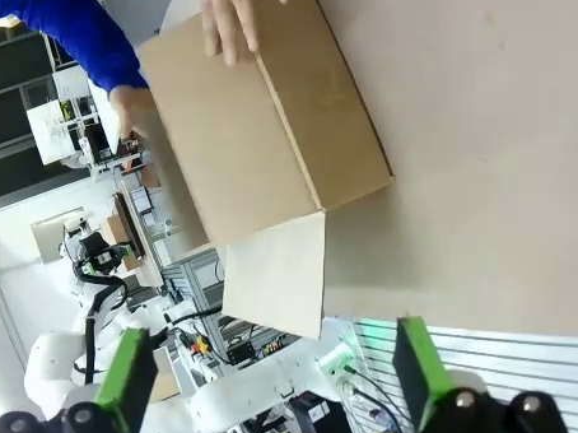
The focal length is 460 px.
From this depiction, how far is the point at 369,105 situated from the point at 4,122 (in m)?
5.845

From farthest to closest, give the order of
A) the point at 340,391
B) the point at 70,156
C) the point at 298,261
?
the point at 70,156 > the point at 340,391 > the point at 298,261

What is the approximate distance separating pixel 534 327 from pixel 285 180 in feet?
0.950

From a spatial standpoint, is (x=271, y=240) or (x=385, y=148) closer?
(x=385, y=148)

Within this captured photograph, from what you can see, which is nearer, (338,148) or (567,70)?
(567,70)

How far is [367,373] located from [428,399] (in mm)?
949

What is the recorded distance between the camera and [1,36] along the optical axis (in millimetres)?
4847

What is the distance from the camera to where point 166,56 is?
1.642 ft

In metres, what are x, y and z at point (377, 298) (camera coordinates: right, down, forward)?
(0.121, 0.112, 0.615)

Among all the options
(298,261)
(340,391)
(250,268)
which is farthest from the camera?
(340,391)

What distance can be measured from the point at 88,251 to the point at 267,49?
76.2 centimetres

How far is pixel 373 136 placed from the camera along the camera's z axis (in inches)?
19.40

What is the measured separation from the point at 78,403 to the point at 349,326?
0.928 m

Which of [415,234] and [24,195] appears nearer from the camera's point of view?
[415,234]

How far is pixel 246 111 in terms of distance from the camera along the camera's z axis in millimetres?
474

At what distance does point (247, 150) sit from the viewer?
0.488 m

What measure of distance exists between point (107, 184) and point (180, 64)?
5500 mm

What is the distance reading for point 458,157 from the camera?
40.9cm

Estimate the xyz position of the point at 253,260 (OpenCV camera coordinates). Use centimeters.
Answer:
(-4.8, 6.1, 63.6)

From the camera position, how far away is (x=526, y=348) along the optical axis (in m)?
0.578

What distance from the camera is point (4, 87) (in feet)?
16.106

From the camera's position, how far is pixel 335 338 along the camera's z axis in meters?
1.020

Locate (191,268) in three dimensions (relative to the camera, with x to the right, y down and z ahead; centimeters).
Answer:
(-52.4, 28.1, 244.2)
